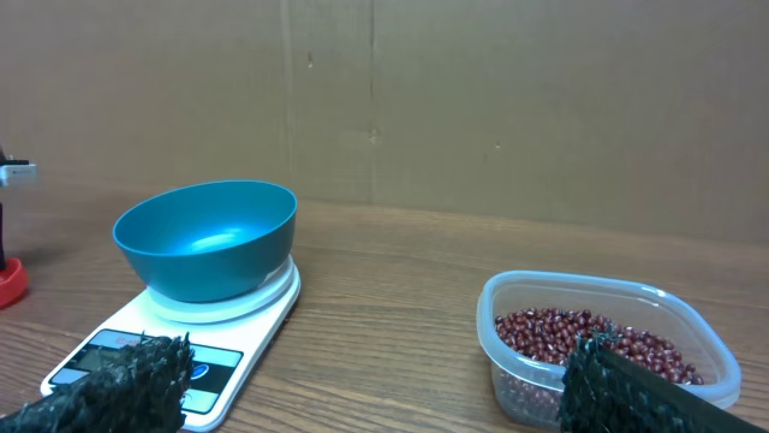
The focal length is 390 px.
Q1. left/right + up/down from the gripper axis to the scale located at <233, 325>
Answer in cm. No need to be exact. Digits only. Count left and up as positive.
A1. (13, -16)

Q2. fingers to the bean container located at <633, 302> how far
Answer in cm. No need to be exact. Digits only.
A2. 30

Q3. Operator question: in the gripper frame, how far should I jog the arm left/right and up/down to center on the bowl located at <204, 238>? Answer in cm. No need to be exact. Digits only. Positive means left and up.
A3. (20, -14)

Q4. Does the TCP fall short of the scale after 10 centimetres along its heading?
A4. yes

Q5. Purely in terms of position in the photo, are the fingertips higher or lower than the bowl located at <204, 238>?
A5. lower

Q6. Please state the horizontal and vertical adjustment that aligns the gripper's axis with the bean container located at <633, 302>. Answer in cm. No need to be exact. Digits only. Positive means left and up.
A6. (-20, -12)

